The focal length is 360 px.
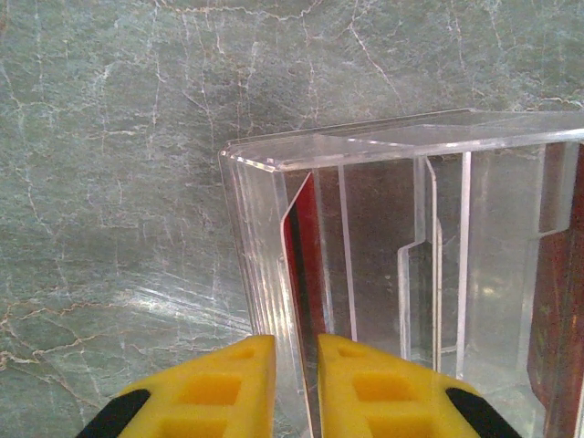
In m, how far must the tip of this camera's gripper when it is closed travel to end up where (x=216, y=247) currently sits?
0.059

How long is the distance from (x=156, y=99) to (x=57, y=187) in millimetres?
47

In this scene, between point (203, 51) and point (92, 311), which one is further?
point (92, 311)

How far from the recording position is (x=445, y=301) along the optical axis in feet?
0.480

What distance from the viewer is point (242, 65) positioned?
0.119 m

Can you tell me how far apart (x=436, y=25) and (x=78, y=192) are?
0.455 ft

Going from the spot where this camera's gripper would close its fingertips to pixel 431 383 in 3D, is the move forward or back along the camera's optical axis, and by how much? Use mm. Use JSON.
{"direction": "back", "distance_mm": 28}

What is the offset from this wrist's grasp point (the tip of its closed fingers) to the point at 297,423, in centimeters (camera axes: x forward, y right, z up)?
(7.5, 0.0, -6.3)

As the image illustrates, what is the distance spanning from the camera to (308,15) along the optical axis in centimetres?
11.6

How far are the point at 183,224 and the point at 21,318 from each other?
0.246 ft

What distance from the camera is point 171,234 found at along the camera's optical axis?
5.29 inches

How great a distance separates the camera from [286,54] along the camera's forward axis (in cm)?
11.9

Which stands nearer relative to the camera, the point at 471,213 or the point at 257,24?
the point at 257,24

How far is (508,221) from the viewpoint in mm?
136

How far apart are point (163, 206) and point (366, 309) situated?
0.290 feet

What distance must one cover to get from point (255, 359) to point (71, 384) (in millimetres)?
121

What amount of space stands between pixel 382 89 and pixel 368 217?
0.150 feet

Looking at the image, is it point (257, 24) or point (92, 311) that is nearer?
point (257, 24)

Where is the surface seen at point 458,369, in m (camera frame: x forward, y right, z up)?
(0.154, 0.071, -0.067)

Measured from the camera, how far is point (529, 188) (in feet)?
0.429

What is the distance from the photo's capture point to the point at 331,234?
135 mm

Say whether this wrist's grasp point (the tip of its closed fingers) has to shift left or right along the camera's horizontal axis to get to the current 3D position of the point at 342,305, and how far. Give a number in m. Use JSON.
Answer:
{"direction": "right", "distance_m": 0.019}

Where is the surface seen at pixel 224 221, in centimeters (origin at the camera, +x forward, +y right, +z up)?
(13.5, -2.7, -0.2)

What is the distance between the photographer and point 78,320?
5.56 inches

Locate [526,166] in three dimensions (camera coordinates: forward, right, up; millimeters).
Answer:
(129, 84, 18)
